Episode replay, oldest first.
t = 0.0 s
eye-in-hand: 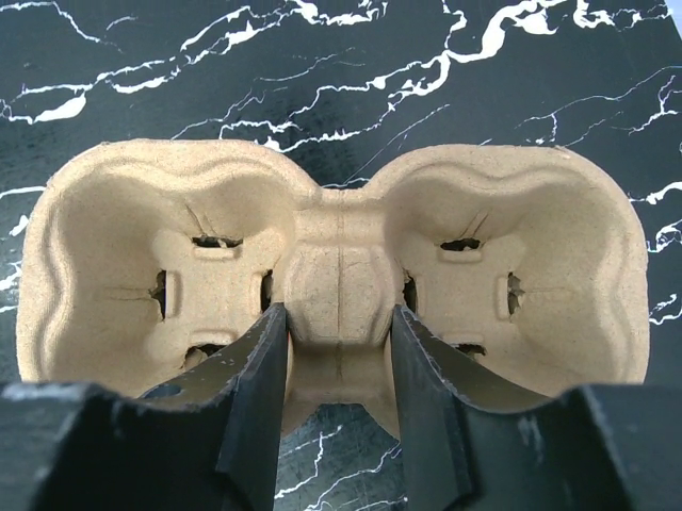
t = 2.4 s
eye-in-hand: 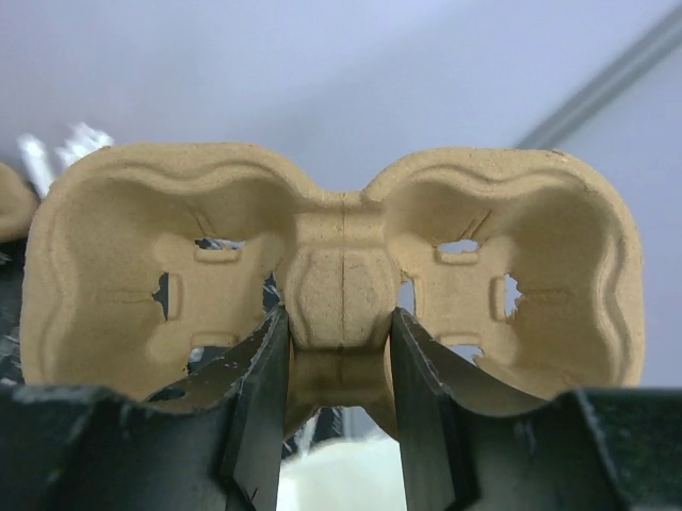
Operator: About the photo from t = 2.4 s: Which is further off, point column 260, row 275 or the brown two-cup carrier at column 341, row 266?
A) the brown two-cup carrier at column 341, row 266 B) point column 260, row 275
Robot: B
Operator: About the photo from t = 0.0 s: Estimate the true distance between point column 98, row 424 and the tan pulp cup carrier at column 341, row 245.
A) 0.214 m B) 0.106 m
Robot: B
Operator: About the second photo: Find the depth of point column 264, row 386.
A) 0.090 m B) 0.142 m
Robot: A
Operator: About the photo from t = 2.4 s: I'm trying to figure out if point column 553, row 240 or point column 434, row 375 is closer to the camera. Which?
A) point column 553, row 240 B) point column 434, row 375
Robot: B
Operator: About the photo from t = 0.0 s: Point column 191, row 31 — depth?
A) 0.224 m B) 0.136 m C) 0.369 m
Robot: A
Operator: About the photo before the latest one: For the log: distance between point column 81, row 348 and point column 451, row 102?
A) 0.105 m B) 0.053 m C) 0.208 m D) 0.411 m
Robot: C
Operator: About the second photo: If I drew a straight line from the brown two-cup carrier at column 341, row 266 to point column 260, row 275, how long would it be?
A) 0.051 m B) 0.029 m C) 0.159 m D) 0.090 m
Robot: A
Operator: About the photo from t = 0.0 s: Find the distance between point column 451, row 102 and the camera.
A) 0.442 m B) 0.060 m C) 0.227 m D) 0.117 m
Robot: C
